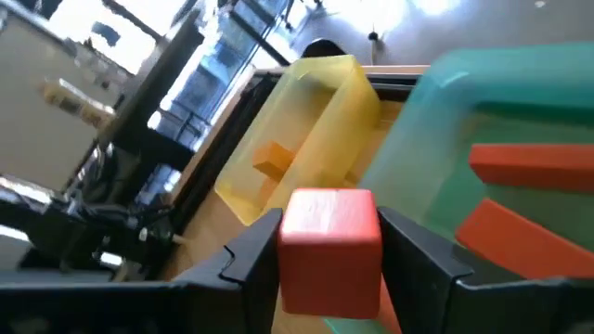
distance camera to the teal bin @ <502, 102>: 21.7 centimeters.
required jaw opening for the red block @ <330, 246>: 2.8 centimeters.
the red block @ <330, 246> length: 4.0 centimeters.
